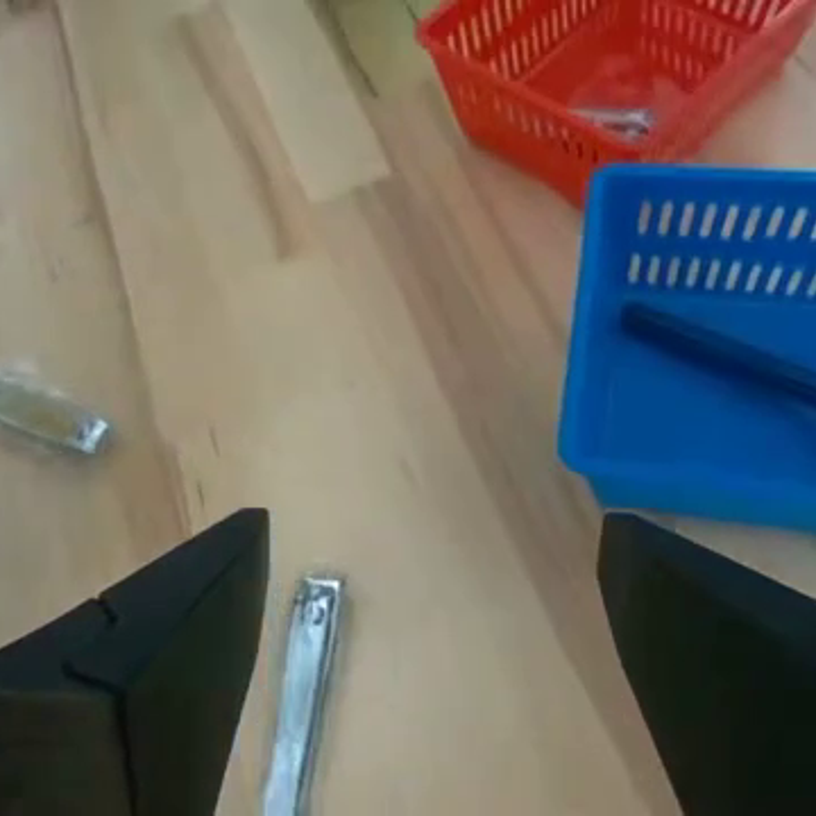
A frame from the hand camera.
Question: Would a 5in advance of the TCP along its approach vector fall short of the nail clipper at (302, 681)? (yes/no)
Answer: no

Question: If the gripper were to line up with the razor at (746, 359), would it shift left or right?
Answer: right

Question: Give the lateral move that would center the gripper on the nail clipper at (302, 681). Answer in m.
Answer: 0.04m to the left

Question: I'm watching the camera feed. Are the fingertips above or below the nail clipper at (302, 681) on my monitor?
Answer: above

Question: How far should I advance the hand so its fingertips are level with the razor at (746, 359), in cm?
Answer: 15cm

